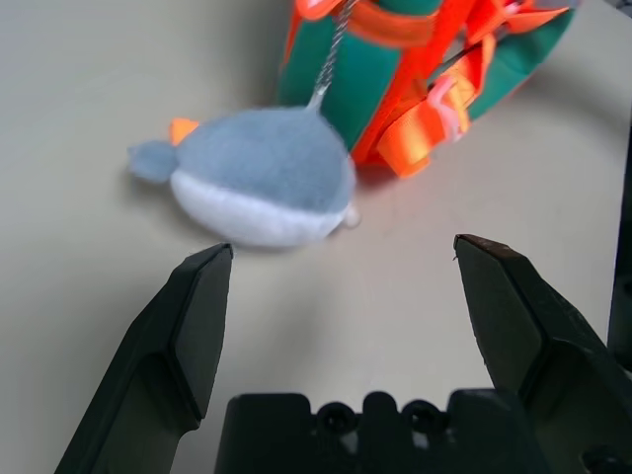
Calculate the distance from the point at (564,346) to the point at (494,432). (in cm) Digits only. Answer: 2.6
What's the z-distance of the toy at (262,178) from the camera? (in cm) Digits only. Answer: 16.4
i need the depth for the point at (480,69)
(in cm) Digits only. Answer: 21.6
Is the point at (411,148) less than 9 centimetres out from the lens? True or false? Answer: false
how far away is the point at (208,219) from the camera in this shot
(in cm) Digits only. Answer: 17.2
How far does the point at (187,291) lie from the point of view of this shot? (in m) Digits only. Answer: 0.093
